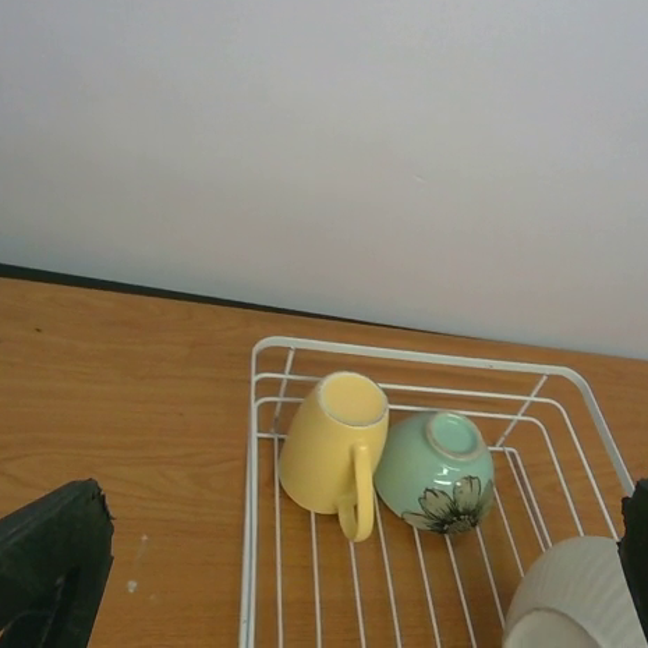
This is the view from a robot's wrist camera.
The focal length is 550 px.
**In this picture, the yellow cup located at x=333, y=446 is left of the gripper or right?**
Left.

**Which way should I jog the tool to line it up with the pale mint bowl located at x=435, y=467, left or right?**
Right.

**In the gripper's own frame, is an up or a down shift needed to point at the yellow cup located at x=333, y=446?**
Down.

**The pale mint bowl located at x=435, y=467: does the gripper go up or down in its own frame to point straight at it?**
Down.

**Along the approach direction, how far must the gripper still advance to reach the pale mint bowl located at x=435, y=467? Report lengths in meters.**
0.295 m.

